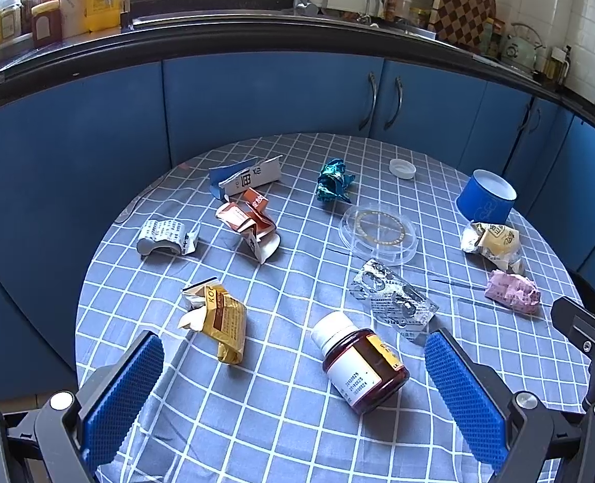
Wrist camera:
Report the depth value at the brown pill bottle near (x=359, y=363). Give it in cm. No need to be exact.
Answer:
18 cm
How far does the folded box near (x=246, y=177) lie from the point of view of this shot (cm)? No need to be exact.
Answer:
36 cm
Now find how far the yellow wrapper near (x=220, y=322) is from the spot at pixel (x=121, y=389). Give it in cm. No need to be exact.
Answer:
13 cm
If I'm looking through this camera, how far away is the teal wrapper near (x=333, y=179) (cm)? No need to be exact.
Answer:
36 cm
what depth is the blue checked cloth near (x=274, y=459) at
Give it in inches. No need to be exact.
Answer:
7 in
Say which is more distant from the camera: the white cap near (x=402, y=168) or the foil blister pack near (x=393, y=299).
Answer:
the white cap
